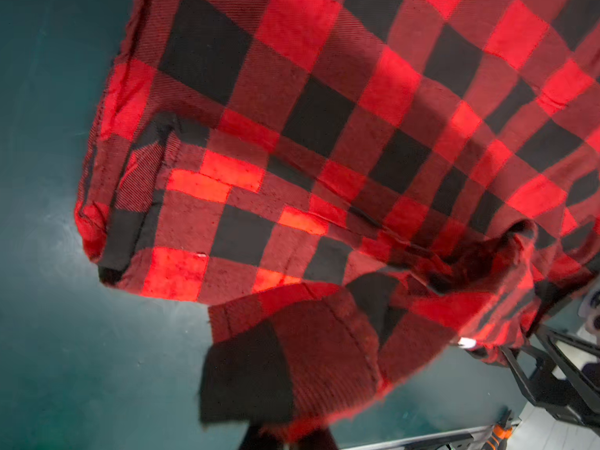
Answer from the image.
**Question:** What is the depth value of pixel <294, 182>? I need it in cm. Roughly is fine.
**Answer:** 19 centimeters

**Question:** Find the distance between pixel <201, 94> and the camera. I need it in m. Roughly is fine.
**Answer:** 0.15 meters

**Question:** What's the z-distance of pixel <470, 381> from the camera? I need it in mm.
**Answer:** 468 millimeters

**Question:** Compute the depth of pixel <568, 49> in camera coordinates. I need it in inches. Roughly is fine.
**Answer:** 9 inches

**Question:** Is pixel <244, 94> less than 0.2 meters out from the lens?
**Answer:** yes

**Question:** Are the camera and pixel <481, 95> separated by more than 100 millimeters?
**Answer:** yes

